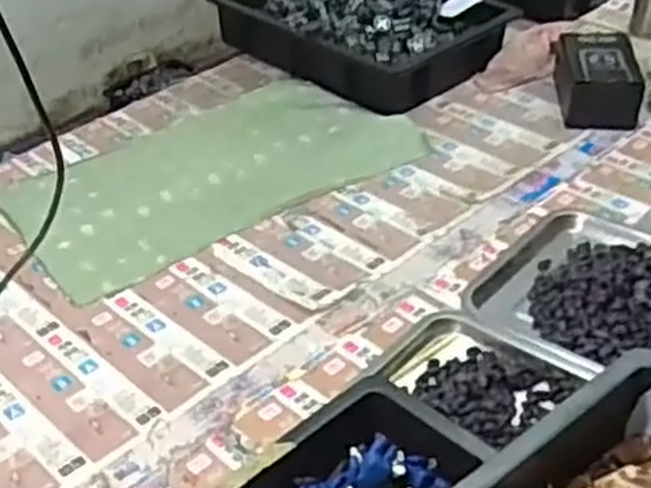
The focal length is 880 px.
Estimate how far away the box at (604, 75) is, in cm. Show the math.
Edge pixels: (599, 32), (599, 129)
Real size ≈ 15.1 cm
Apparent size = 129 - 32 = 97 px
Distance = focal length * real size / apparent size = 880 * 15.1 / 97 = 137.0 cm
